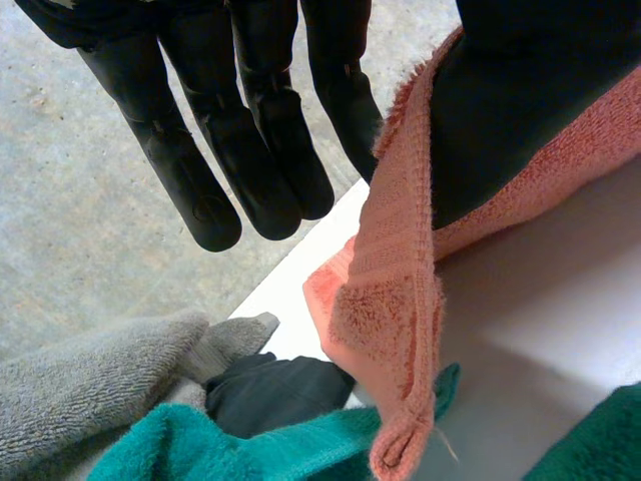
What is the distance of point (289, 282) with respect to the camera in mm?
540

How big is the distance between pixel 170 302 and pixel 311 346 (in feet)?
1.19

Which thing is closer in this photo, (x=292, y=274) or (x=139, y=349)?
(x=139, y=349)

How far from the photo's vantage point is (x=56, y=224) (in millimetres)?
561

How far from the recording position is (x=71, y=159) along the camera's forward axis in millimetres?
557

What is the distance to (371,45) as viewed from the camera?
67.0cm

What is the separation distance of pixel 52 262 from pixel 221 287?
0.24 metres

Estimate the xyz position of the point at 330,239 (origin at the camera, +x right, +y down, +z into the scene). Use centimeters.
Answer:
(1.2, -0.5, 54.6)

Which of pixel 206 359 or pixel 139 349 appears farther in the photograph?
pixel 206 359

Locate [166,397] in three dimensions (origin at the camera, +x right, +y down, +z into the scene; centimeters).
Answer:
(-11.0, 10.9, 27.8)

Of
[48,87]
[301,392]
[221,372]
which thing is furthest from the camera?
[48,87]

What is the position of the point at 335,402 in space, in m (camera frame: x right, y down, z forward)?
(0.009, 0.102, 0.253)

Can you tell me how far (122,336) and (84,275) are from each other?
36.0 centimetres

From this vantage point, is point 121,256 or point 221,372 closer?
point 221,372

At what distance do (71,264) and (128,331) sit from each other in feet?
1.18

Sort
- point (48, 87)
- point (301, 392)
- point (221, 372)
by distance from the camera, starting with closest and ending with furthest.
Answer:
point (301, 392) → point (221, 372) → point (48, 87)

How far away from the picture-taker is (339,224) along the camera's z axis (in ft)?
1.86

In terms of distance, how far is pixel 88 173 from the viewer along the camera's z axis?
0.57 meters

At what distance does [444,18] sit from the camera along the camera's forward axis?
0.70 m

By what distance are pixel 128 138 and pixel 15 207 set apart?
18.0 centimetres

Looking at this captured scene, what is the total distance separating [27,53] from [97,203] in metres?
0.21

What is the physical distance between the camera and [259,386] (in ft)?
0.93

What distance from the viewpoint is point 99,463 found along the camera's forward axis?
0.20 m
